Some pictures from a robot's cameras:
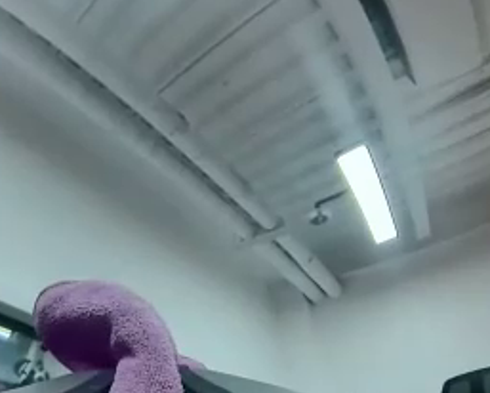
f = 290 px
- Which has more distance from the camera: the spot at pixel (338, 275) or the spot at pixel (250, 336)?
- the spot at pixel (338, 275)
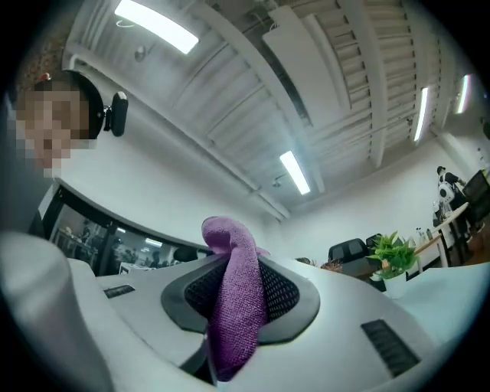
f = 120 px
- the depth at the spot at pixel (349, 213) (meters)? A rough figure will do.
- ~2.3 m
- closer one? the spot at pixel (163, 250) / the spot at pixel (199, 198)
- the spot at pixel (163, 250)
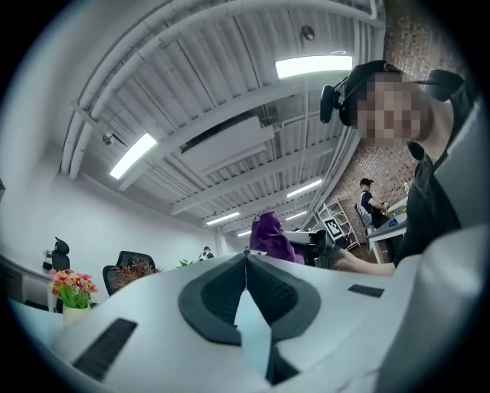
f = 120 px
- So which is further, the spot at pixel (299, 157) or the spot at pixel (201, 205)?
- the spot at pixel (201, 205)
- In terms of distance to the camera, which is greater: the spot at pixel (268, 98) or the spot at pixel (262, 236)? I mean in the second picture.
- the spot at pixel (262, 236)
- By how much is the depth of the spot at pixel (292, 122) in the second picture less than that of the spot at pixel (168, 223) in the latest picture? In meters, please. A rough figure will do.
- 1.7 m
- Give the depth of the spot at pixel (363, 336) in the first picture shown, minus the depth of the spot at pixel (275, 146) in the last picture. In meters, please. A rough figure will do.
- 0.5 m
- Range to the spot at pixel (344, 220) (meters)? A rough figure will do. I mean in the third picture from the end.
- ~3.5 m
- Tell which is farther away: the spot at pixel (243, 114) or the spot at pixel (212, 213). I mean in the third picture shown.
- the spot at pixel (212, 213)
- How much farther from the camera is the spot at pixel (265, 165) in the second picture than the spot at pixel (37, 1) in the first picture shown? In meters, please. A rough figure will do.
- 1.5 m
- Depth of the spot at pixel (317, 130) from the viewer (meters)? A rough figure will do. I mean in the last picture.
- ~2.5 m
